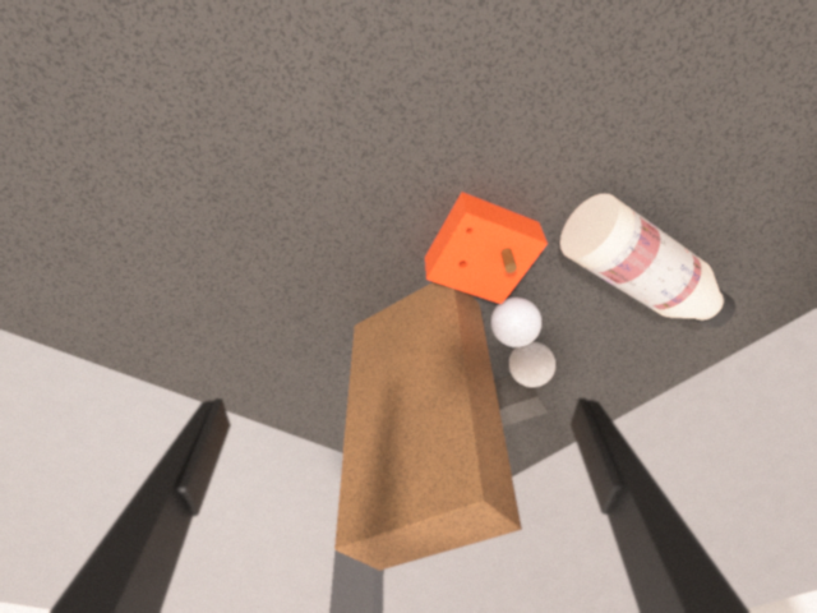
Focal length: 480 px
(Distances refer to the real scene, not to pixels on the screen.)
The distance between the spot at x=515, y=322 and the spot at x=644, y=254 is 102mm.
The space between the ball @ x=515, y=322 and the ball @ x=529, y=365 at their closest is 17mm.
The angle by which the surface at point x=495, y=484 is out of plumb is 0 degrees.
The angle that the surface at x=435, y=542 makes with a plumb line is 90 degrees.
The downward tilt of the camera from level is 47 degrees.
